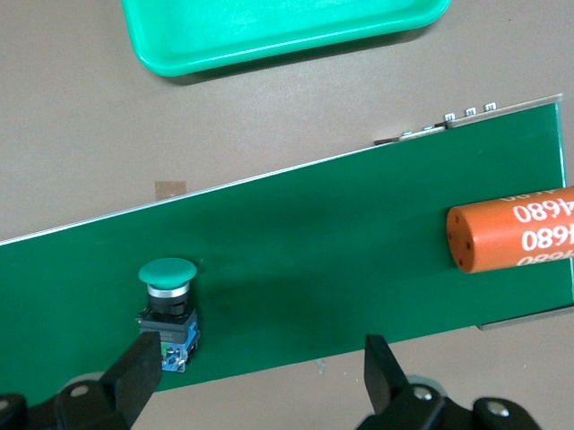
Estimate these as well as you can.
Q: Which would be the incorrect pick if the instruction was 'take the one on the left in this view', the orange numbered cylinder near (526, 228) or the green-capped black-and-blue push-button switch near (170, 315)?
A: the orange numbered cylinder
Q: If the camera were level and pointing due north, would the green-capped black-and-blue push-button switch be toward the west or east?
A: west
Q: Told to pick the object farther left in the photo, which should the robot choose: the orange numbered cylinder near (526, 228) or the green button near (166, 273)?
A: the green button
